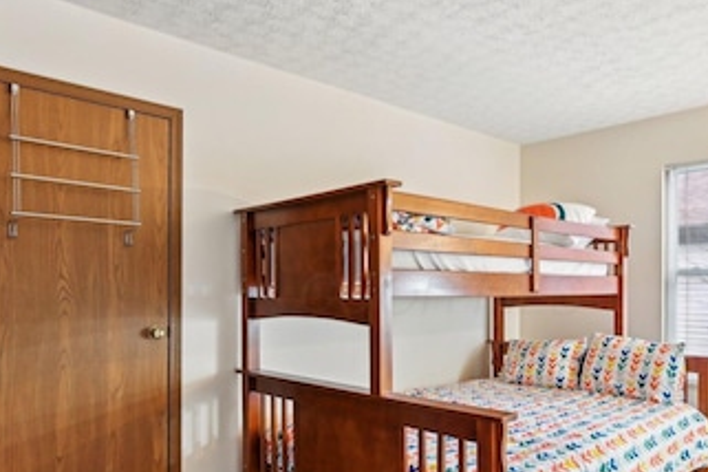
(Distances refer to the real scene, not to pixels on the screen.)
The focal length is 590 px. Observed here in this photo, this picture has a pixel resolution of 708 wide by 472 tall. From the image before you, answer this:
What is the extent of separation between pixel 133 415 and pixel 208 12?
1.82m

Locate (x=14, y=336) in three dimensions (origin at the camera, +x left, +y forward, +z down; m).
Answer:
(1.32, 2.55, 0.42)

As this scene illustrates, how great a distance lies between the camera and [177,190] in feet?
9.88

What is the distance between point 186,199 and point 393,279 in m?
1.21

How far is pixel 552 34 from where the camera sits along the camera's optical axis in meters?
2.78

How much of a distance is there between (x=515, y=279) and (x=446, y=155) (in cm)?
159

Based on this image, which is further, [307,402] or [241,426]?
[241,426]

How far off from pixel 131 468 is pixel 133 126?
5.08 feet

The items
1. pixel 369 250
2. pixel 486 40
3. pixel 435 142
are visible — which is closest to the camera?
pixel 369 250

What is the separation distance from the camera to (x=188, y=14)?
2830 mm

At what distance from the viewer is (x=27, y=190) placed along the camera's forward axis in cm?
264

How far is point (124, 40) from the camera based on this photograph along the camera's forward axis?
116 inches

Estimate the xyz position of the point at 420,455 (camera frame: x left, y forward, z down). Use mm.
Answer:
(-244, 2037, 789)

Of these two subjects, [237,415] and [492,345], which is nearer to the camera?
[237,415]

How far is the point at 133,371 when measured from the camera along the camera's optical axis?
283 cm

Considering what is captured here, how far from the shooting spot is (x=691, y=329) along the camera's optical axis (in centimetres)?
364

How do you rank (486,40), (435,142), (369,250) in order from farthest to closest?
(435,142) → (486,40) → (369,250)

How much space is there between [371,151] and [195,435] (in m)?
1.96

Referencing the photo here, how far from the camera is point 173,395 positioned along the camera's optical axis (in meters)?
2.91

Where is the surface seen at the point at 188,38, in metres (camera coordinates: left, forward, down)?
(0.75, 3.09, -0.92)

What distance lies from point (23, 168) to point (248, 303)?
109 centimetres

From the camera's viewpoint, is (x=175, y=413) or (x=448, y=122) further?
(x=448, y=122)

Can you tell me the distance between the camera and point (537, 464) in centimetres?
211
